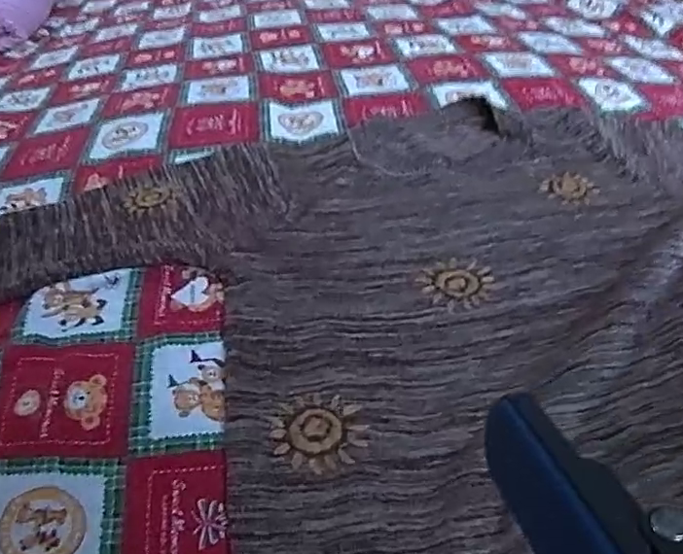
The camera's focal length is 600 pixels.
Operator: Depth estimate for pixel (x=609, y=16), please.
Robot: 84.0 cm
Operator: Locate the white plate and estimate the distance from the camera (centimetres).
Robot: not in view
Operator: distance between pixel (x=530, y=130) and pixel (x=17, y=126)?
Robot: 57.1 cm
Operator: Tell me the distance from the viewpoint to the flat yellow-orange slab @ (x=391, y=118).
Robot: not in view
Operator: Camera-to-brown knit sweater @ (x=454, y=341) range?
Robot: 35.4 cm
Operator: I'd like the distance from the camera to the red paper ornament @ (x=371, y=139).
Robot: not in view
